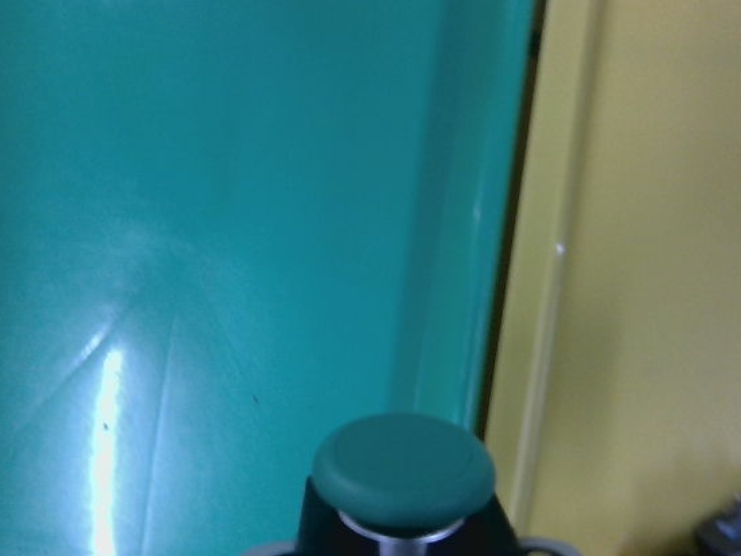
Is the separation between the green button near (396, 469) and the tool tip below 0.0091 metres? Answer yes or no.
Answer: No.
